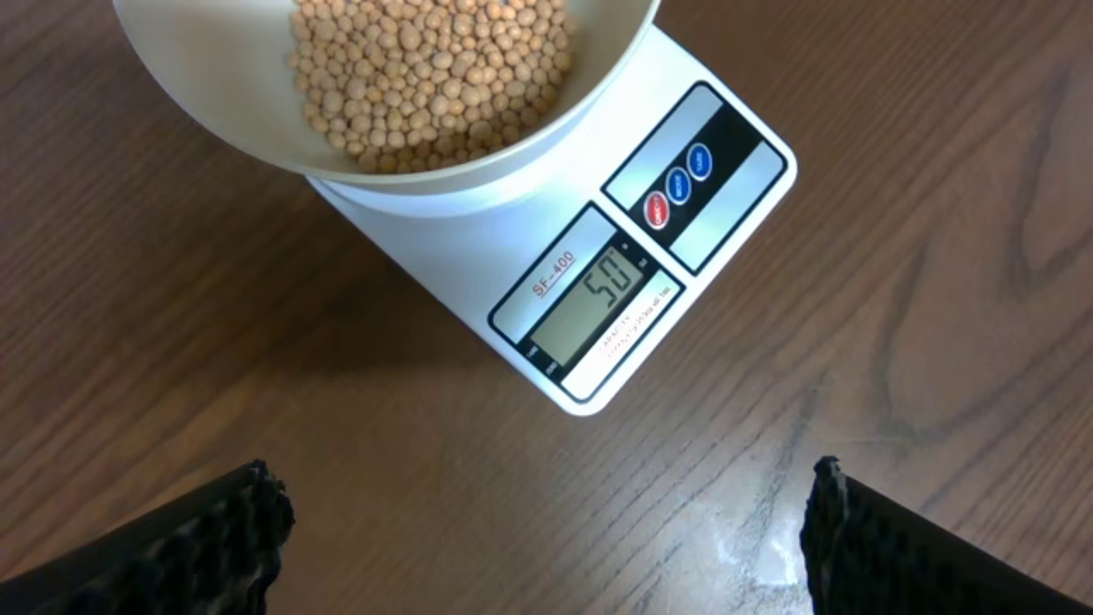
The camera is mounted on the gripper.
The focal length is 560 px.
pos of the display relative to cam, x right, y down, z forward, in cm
(2.0, -0.5, 23.8)
